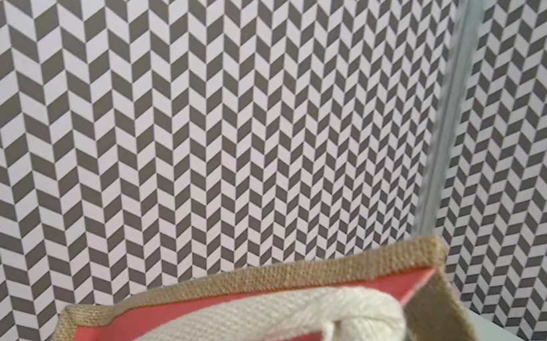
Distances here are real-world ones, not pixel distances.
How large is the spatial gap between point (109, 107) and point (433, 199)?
707 millimetres

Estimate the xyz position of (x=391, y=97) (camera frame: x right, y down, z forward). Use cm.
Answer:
(20.2, -10.9, 82.7)

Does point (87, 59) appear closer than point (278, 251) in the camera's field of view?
Yes

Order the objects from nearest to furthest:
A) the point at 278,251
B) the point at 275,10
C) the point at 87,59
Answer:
the point at 87,59, the point at 275,10, the point at 278,251

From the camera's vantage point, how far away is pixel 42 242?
51.3 centimetres

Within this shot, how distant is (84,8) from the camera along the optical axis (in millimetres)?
497

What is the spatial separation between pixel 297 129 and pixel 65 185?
35.5cm

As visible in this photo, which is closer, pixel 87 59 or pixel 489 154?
pixel 87 59

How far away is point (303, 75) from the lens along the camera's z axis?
2.295 feet

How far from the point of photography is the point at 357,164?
81.9cm

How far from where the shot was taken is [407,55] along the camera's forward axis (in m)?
0.82

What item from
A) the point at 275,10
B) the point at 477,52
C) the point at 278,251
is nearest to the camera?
the point at 275,10

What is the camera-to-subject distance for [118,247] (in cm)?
57.4

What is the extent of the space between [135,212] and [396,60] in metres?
0.50

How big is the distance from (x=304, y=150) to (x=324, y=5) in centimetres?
19.4

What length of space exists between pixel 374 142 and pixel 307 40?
23.4 cm

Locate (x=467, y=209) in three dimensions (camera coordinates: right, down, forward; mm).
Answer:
(376, 80, 912)

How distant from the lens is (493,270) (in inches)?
34.56

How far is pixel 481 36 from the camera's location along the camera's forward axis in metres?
0.86

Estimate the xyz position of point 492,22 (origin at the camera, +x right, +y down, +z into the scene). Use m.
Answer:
(0.365, -0.222, 0.845)

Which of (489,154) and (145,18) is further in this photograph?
(489,154)

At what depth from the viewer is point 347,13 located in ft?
2.36

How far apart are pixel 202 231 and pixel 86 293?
0.606 ft
